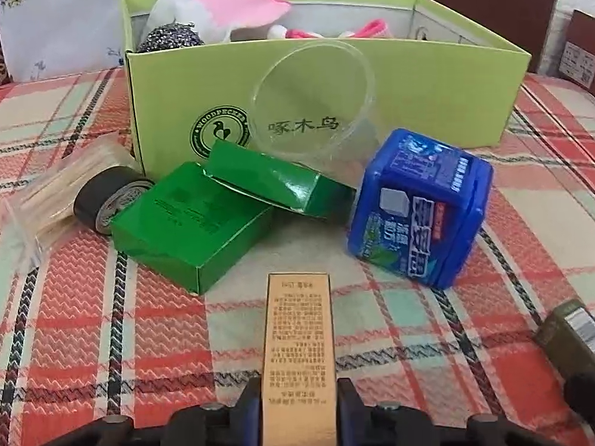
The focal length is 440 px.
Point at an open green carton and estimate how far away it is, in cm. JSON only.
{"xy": [455, 74], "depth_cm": 25.7}
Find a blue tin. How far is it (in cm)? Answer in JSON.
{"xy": [420, 216], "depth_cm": 18.8}
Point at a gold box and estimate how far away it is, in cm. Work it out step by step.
Location: (300, 353)
Opposite edges: (261, 387), (336, 387)
Span in the image = 336 − 261 = 75 px
Real span ≈ 2.2 cm
Distance = focal length × real span / span in the image = 440 × 2.2 / 75 = 12.9 cm
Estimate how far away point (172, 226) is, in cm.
20.4
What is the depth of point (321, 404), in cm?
12.2
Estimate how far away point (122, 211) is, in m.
0.208
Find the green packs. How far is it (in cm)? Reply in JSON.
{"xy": [188, 228], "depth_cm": 20.4}
